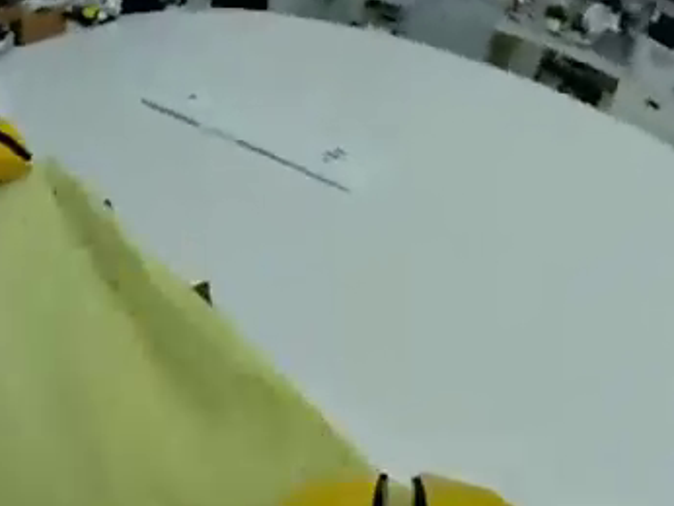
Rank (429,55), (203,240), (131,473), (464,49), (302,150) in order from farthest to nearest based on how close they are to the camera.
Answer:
(464,49) > (429,55) > (302,150) > (203,240) > (131,473)

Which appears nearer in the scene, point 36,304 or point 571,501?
point 571,501

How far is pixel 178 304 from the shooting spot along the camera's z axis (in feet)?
0.573

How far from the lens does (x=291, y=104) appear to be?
40.3cm

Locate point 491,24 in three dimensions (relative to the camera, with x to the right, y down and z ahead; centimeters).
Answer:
(57.7, -92.2, 137.5)

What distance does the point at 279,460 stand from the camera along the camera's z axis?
128 millimetres

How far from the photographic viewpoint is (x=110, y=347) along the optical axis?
0.514 feet

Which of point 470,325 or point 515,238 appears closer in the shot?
point 470,325

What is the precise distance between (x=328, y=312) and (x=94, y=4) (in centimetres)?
127.4

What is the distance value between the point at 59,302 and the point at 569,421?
0.811 ft

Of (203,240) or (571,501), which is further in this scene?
(203,240)

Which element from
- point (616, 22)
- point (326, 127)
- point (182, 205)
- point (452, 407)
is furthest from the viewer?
point (616, 22)

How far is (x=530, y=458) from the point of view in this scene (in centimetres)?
13.7

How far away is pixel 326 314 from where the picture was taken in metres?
0.191

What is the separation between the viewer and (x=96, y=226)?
0.216 m

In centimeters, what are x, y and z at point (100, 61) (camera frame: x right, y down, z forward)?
(-40.8, -32.6, 56.2)

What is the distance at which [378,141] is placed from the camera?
0.349m

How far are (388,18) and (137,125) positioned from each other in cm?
308.4

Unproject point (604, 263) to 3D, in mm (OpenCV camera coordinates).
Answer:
(185, 5, 245)

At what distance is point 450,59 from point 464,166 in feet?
1.602

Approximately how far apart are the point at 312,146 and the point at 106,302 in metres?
0.206

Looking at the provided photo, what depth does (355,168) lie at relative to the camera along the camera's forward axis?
0.305m

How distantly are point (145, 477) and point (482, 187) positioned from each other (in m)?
0.290
